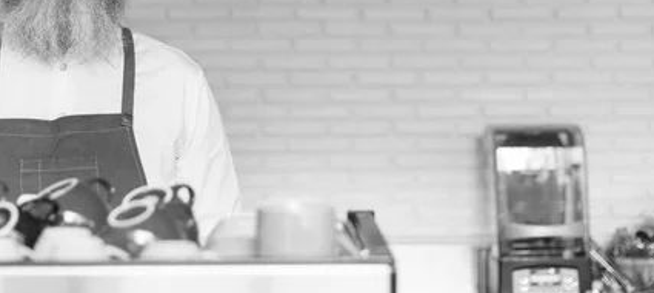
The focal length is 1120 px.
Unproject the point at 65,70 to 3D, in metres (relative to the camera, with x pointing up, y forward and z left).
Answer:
(0.19, 2.81, 0.66)

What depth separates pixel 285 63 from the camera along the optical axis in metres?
4.53

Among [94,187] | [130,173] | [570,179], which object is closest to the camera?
[94,187]

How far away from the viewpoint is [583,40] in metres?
4.58

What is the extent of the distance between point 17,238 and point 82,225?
89 millimetres

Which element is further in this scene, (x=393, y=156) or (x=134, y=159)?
(x=393, y=156)

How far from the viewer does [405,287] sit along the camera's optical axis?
14.7 feet

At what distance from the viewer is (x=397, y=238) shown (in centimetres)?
453

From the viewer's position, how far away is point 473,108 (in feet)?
15.0

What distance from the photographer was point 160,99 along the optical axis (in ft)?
9.43

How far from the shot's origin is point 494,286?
411 cm

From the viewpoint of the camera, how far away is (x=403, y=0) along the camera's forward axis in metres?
4.53

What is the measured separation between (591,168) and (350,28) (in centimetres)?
114

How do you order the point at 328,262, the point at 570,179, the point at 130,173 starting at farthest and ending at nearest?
the point at 570,179 > the point at 130,173 > the point at 328,262

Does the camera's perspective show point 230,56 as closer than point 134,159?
No

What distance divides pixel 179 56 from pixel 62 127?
1.39ft

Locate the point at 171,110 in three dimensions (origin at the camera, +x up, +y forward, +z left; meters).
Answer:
(0.09, 2.88, 0.40)

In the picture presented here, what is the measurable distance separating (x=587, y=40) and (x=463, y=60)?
1.67 ft

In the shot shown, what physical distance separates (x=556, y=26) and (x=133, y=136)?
7.68ft

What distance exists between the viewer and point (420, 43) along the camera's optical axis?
4545mm

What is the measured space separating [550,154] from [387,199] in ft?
2.33

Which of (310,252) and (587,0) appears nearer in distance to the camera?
(310,252)

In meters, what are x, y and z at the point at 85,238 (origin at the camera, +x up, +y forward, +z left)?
(-0.12, 1.49, 0.32)
